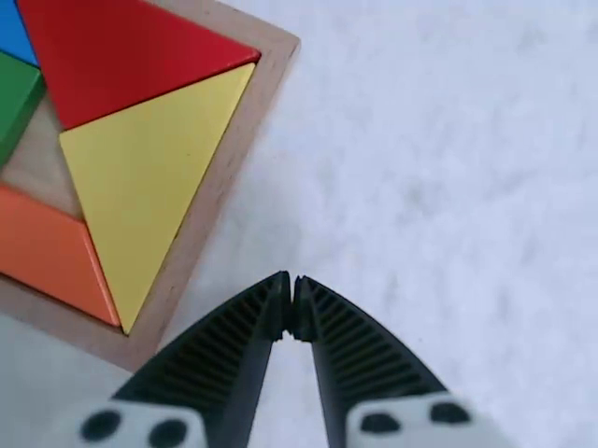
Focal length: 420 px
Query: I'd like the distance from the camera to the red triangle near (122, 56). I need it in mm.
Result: approximately 141 mm
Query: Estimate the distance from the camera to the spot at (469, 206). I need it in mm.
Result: approximately 146 mm
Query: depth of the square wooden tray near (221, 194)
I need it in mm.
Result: approximately 140 mm
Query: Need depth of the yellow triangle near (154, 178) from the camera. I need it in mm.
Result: approximately 139 mm
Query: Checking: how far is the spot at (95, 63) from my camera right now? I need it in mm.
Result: approximately 140 mm
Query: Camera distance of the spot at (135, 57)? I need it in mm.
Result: approximately 141 mm
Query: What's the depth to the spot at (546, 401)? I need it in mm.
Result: approximately 145 mm
